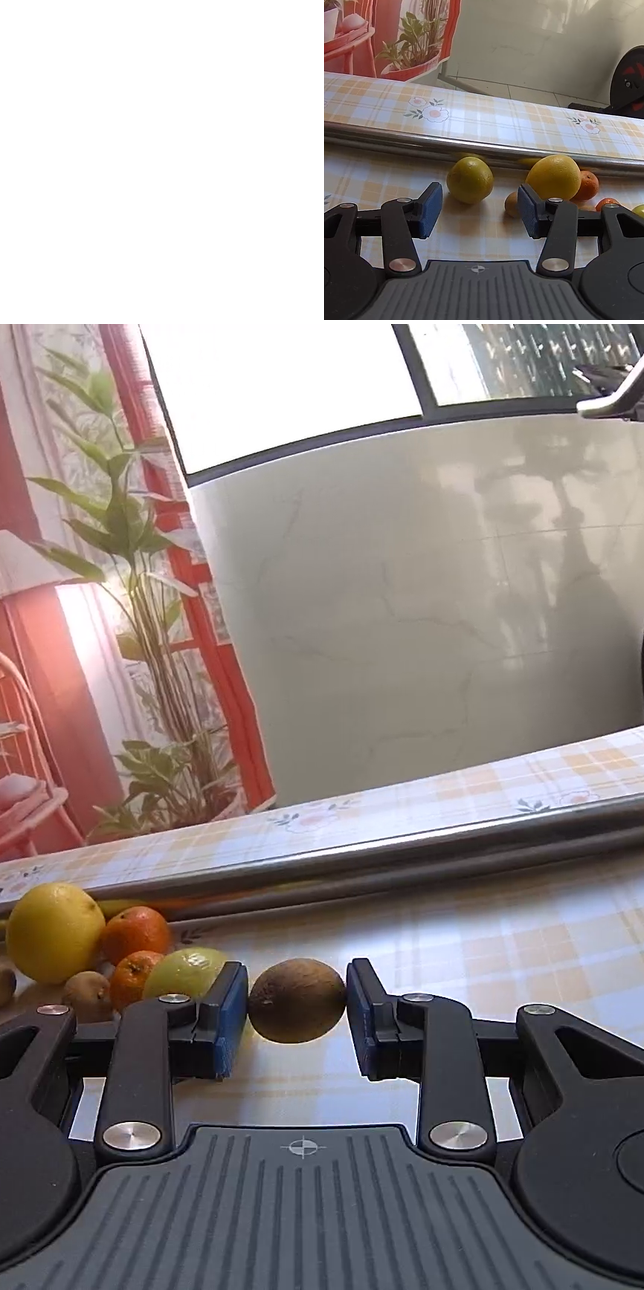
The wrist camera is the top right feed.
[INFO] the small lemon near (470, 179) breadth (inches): 1.9
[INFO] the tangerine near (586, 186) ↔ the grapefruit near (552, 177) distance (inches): 2.3
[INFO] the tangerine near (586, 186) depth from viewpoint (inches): 11.2
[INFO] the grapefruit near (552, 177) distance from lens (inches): 10.3
